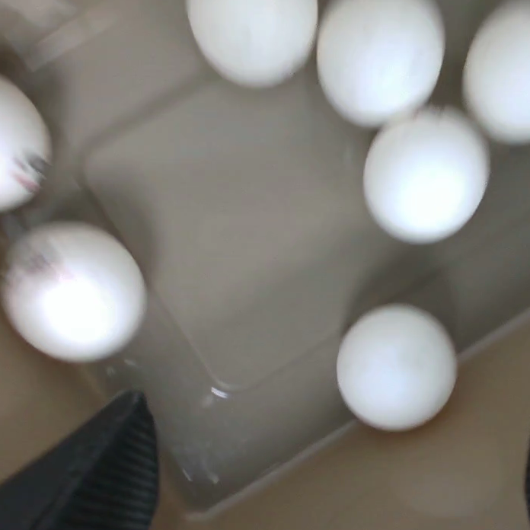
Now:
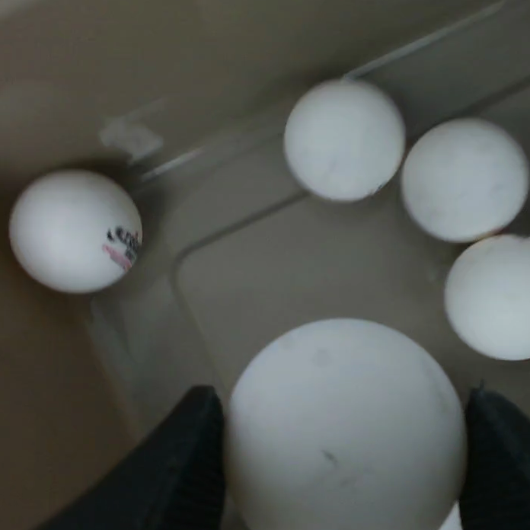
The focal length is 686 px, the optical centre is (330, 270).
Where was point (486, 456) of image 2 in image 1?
on the gripper
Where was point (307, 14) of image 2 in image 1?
out of view
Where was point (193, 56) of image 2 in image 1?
out of view
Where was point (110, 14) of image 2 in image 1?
out of view
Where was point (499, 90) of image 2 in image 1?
out of view
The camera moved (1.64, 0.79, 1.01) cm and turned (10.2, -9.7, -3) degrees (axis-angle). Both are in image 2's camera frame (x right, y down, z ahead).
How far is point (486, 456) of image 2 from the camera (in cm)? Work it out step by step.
Match in image 1: it moves with the camera, so can't triangulate
Depth ~ 10.3 cm
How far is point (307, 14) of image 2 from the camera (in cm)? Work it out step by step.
Match in image 1: out of view, so can't triangulate
Depth ~ 22.2 cm
